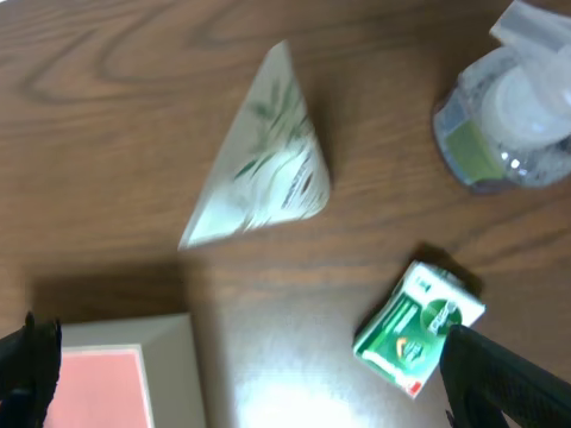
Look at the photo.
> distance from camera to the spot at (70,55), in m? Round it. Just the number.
0.38
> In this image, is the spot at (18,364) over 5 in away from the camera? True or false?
False
